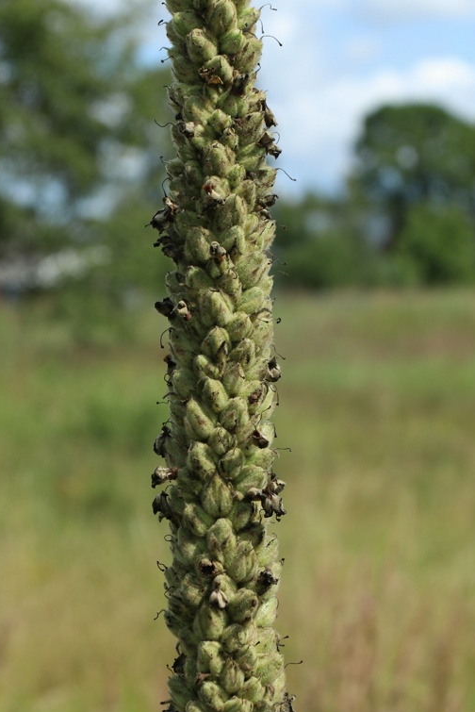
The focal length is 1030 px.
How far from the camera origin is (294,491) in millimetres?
11165

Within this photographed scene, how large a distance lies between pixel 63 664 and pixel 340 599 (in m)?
2.76

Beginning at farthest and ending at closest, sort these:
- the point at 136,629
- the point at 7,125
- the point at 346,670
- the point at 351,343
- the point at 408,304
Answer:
the point at 408,304
the point at 351,343
the point at 7,125
the point at 136,629
the point at 346,670

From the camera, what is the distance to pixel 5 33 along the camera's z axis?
26.6 meters

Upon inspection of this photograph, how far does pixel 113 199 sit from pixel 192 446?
93.3 ft

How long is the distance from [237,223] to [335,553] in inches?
257

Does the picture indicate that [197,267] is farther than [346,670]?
No

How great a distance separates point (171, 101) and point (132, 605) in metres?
6.71

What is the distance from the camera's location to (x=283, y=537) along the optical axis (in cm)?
889

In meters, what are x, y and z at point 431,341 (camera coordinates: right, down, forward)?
(6.41, -0.47, 33.98)

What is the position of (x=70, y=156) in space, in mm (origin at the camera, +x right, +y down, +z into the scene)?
(-4196, -5021, 26441)

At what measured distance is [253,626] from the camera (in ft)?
2.84

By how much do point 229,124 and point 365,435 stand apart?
1653cm

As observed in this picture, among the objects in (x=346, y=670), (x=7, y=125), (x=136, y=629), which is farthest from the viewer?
(x=7, y=125)

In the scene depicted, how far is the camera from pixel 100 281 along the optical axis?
91.4 feet

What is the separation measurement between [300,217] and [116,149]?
4250 centimetres

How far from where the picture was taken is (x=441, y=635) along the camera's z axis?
5.12 metres

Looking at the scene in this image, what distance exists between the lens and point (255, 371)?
2.82 feet

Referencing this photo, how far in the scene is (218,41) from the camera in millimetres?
877

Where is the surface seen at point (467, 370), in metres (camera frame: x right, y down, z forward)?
(5.81, 0.36, 25.82)

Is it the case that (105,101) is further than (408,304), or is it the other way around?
(408,304)

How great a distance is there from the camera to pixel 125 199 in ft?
94.3

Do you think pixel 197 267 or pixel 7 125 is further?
pixel 7 125
